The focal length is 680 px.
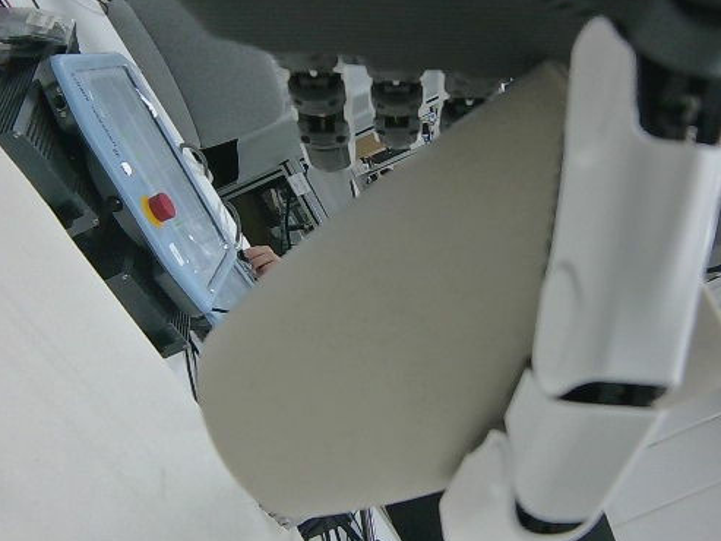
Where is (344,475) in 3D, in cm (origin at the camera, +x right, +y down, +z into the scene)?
(-0.3, 3.8, 12.7)

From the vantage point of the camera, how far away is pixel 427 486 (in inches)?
4.86

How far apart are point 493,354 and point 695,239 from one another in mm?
42

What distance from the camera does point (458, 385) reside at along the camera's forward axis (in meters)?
0.114

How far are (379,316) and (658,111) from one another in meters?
0.058

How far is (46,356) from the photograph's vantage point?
47.8 cm

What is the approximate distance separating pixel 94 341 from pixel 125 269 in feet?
0.522

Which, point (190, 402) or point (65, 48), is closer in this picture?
point (190, 402)

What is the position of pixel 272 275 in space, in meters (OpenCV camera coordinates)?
(-0.016, 0.001, 0.127)

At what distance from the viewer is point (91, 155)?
0.668 metres

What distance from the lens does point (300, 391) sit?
124mm

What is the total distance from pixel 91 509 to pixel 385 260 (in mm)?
421

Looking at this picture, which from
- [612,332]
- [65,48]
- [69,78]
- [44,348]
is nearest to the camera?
[612,332]

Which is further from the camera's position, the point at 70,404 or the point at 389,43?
the point at 70,404

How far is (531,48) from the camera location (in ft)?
0.312

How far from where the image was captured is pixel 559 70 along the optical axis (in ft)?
0.326

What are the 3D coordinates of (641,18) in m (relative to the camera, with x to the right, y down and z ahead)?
(0.030, -0.027, 0.069)

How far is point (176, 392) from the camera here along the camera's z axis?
633mm

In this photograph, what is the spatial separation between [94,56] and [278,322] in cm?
72.0

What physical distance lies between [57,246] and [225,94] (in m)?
1.288

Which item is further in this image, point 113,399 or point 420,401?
point 113,399

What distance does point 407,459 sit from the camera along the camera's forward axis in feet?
0.398

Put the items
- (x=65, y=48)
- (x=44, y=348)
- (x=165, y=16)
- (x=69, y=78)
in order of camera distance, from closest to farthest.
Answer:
(x=44, y=348) < (x=69, y=78) < (x=65, y=48) < (x=165, y=16)
